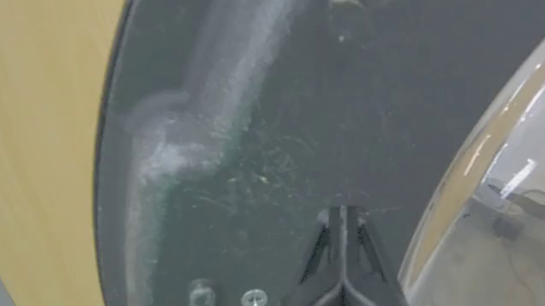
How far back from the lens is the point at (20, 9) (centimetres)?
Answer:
61.4
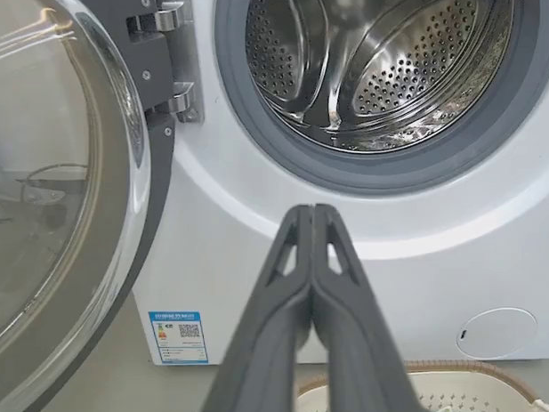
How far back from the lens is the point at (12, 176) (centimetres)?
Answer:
30.7
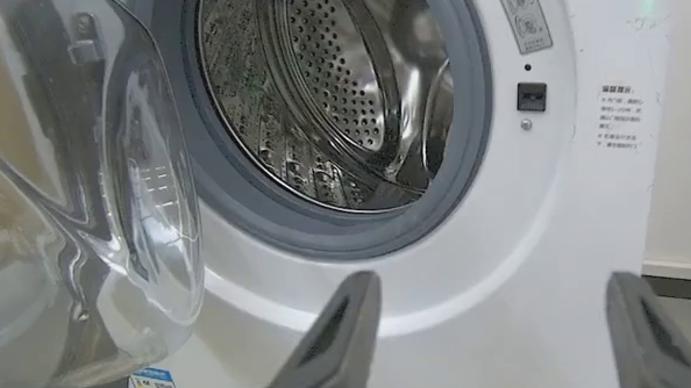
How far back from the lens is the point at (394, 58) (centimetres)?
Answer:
87.0
